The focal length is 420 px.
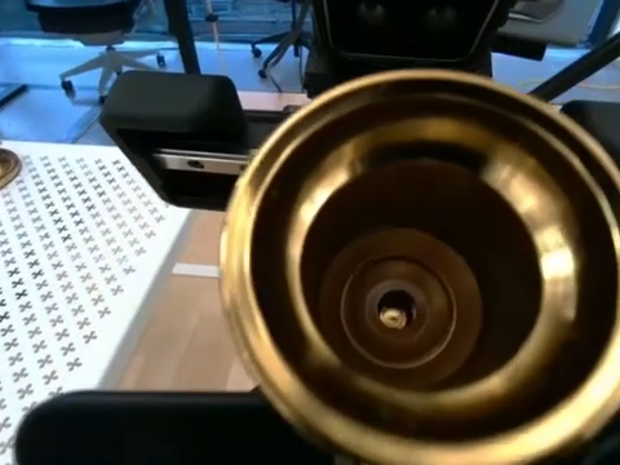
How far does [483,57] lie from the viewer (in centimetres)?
13.0

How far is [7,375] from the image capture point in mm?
219

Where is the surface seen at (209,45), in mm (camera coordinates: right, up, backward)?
(-668, 1254, -2855)

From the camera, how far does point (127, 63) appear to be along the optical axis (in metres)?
2.66

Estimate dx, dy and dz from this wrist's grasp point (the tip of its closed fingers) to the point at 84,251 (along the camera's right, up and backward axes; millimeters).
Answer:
(-165, 8, -174)

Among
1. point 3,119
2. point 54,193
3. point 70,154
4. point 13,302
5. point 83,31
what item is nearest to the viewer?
point 13,302

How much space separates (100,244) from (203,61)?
2795mm

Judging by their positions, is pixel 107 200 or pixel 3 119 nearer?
pixel 107 200

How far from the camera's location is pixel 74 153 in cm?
37.0

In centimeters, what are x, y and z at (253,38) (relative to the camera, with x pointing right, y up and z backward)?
(-39.8, 139.1, -302.5)

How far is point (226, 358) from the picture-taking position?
39.0cm

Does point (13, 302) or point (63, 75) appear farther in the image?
point (63, 75)

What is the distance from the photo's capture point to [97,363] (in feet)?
0.72

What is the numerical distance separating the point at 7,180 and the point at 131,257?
0.486 ft

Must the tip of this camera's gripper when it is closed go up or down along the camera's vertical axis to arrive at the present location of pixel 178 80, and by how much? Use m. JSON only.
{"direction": "up", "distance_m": 0.066}

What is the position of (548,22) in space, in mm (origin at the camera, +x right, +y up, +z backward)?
(496, 437, -837)

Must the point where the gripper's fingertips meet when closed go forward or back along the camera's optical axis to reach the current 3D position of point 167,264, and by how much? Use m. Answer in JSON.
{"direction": "forward", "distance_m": 0.168}

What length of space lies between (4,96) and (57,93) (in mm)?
286

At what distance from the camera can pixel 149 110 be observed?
12.3 cm

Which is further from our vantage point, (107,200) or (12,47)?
(12,47)

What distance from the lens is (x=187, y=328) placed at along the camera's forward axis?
417mm

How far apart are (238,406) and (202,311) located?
1.357 ft

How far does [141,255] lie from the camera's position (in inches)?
10.92

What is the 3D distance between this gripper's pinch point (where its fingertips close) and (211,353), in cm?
32.1

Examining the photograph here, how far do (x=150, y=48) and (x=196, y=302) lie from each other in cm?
292.2

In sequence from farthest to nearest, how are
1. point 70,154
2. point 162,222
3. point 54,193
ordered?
point 70,154 > point 54,193 > point 162,222

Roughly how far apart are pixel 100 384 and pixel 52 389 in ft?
0.07
